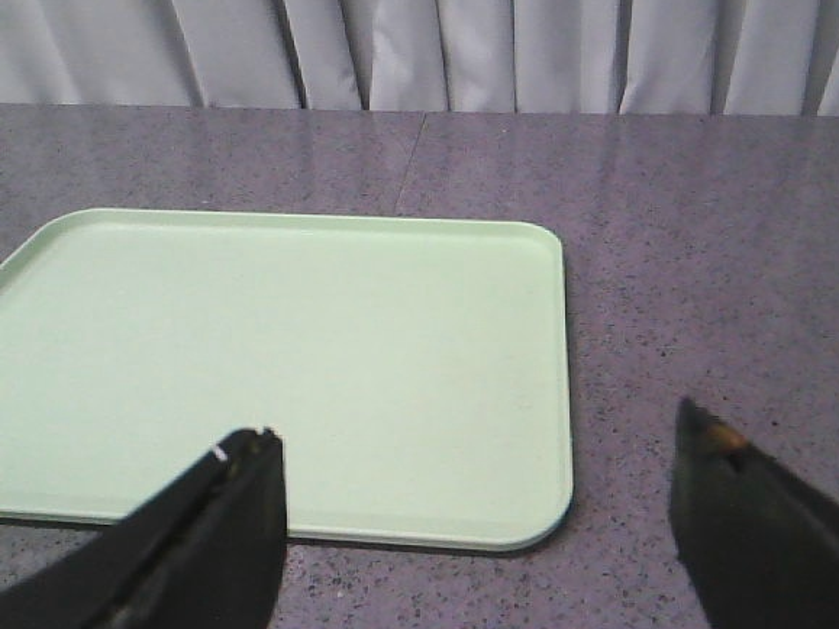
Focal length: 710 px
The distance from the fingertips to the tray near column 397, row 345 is 309 millimeters.
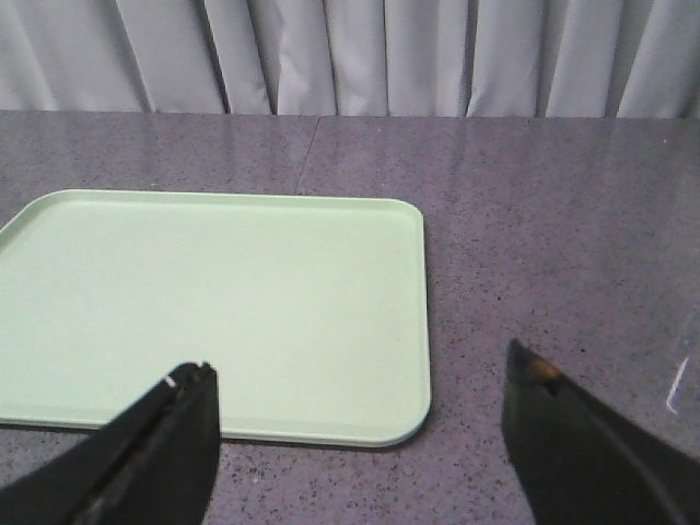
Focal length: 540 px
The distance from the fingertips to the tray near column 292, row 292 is 310 millimeters.
